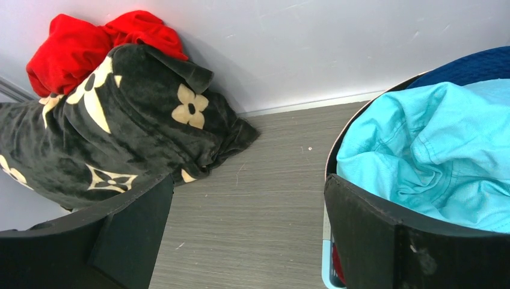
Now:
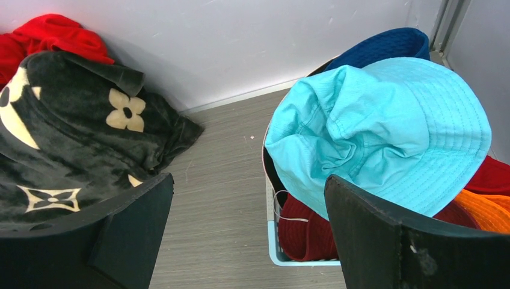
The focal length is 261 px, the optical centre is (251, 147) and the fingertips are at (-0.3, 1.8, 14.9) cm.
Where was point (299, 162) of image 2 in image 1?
[376, 183]
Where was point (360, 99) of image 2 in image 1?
[461, 122]
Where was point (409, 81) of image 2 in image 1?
out of view
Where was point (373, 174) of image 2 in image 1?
[464, 209]
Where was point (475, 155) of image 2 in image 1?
out of view
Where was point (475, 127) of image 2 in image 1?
out of view
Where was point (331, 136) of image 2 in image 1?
[416, 159]
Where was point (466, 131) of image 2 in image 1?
out of view
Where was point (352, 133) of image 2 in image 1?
[445, 159]
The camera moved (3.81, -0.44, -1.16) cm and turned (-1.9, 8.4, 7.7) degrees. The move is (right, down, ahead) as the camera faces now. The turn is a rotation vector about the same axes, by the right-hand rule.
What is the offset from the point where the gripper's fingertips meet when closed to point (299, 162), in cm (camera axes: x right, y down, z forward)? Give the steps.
Match in image 1: (376, 183)
Lens distortion: small
Without the rotation = (376, 183) rotated by (1.9, -8.4, -7.7) degrees = (334, 159)
Shift in x = 334 - 299 = 35 px
Pixels from centre = 334 - 251 = 83 px
Depth = (focal length * move right - pixels from centre * move ahead) / shift = (261 * 3.81 - 83 * (-1.16)) / 35 = (994.41 - (-96.28)) / 35 = 1090.69 / 35 = 31.2 cm
Right of the camera = (x - centre x) * depth / focal length = (299 - 251) * 31.2 / 261 = 5.7 cm
Down from the camera = (y - centre y) * depth / focal length = (162 - 147) * 31.2 / 261 = 1.8 cm
Offset = (right, down, depth) - fingertips = (5.7, 1.8, 31.2) - (-0.3, 1.8, 14.9) = (6.0, 0.0, 16.3) cm
Between the fingers? no
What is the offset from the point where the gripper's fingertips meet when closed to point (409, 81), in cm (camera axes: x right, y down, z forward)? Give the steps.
Match in image 1: out of view, so can't triangulate
Depth ~ 27.2 cm
Right of the camera ~ 16.6 cm
Down from the camera ~ -7.0 cm
Offset = (right, down, depth) - fingertips = (16.6, -7.0, 27.2) - (-0.3, 1.8, 14.9) = (16.9, -8.8, 12.3) cm
Between the fingers? no
